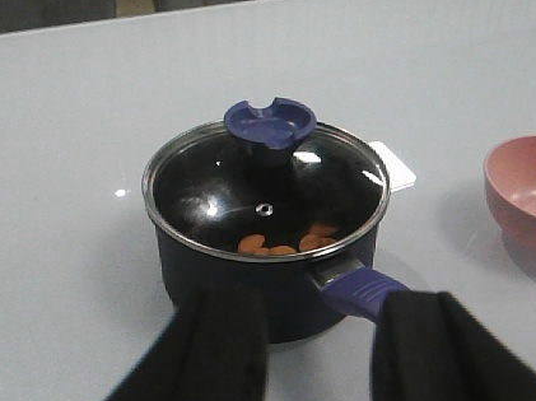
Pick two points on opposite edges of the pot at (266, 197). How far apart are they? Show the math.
True span ~ 16.3 cm
Edges: (246, 102), (302, 337)
Apparent span = sqrt((302 - 246)**2 + (337 - 102)**2) = 242 px
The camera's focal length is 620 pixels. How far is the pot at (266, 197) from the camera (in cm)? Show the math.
Distance from the camera = focal length * true span / apparent span = 620 * 16.3 / 242 = 41.8 cm
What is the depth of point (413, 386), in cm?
8.7
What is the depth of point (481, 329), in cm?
9.6
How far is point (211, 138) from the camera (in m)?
0.48
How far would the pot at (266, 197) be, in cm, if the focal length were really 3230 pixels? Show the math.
Distance from the camera = focal length * true span / apparent span = 3230 * 16.3 / 242 = 217.6 cm
